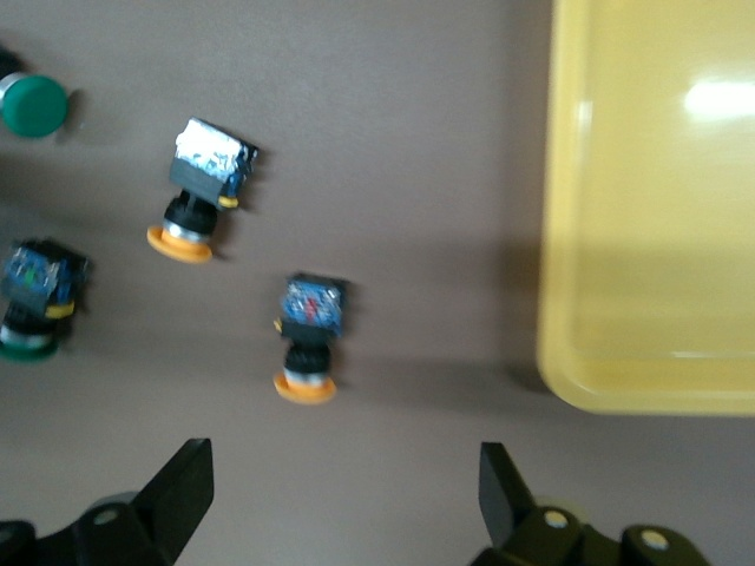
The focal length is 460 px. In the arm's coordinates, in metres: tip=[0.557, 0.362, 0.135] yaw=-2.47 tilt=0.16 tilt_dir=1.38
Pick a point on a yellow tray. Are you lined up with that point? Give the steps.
Yellow tray: pixel (645, 330)
Going straight down, the gripper lands at: (388, 327)
Error right in the picture ≈ 0.163 m
Error up in the picture ≈ 0.001 m
Picture right, in the arm's axes = (cos(yaw), sin(yaw)) = (cos(-2.47), sin(-2.47)) = (-0.783, -0.622)
Picture up, in the arm's axes = (-sin(yaw), cos(yaw)) = (0.622, -0.783)
Move = error right · picture right + error up · picture up = 0.163 · (-0.783, -0.622) + 0.001 · (0.622, -0.783) = (-0.127, -0.102) m
Target = tip + move = (0.557, 0.362) + (-0.127, -0.102) = (0.430, 0.260) m
Distance to move = √((-0.127)² + (-0.102)²) = 0.163 m
Lined up (within 0.02 m)? 0.163 ≥ 0.02, so no
